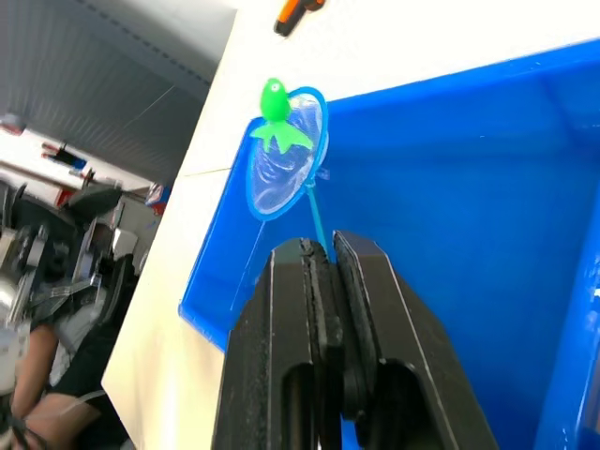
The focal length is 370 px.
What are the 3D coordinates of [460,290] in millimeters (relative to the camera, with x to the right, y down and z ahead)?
(91, 38, 207)

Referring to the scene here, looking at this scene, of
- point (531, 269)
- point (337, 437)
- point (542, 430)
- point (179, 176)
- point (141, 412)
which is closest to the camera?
point (337, 437)

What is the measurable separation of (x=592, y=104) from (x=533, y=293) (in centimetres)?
9.1

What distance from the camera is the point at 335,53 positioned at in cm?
42.8

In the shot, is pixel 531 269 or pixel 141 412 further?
pixel 141 412

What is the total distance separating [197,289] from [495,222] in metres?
0.25

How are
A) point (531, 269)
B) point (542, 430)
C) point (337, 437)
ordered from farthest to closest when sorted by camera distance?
point (531, 269), point (542, 430), point (337, 437)

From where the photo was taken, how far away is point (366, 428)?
62 mm

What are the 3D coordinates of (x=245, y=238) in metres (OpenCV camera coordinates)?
(-0.054, 0.015, 0.358)

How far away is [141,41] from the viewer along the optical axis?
3.009ft

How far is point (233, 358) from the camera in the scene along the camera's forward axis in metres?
0.06

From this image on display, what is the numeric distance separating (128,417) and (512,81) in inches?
23.69

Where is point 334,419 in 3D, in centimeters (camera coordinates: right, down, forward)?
(0.6, 3.4, 6.4)

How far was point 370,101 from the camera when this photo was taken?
0.23m

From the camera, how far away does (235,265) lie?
0.35 m

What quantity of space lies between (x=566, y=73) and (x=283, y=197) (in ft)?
0.44

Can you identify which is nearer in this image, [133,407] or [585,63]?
[585,63]

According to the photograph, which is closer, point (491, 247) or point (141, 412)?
point (491, 247)

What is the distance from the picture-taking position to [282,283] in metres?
0.07

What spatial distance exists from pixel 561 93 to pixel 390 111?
0.09m

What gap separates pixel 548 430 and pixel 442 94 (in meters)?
0.16

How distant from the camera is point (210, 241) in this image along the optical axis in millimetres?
341

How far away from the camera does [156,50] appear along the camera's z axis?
95.6 cm
